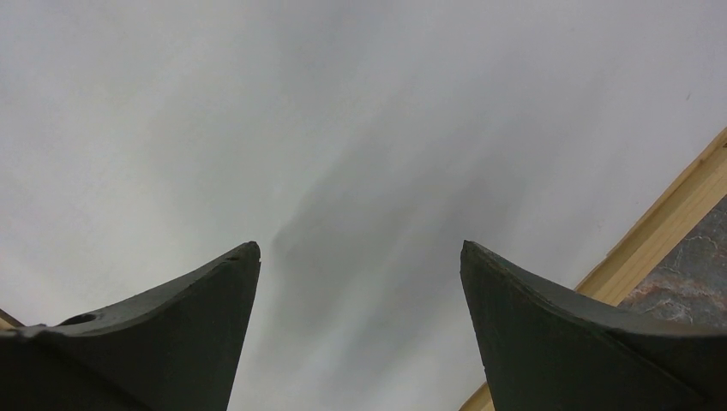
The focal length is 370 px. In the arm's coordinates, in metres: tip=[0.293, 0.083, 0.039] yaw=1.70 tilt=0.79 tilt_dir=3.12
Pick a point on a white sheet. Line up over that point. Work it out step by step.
White sheet: at (357, 133)
Going straight down, the gripper lands at: (349, 235)
Offset right in the image ≈ 0.003 m
Offset up in the image ≈ 0.048 m
Image right, in the arm's axes = (cos(yaw), sin(yaw)) = (cos(1.70), sin(1.70)) = (-0.129, 0.992)
Image up, in the arm's axes = (-sin(yaw), cos(yaw)) = (-0.992, -0.129)
Move = offset right × image right + offset up × image up = 0.003 × (-0.129, 0.992) + 0.048 × (-0.992, -0.129) = (-0.048, -0.003) m
Target = tip + move = (0.293, 0.083) + (-0.048, -0.003) = (0.245, 0.080) m
Length of the move = √((-0.048)² + (-0.003)²) = 0.048 m
Already lined up (within 0.02 m)? 0.048 ≥ 0.02, so no
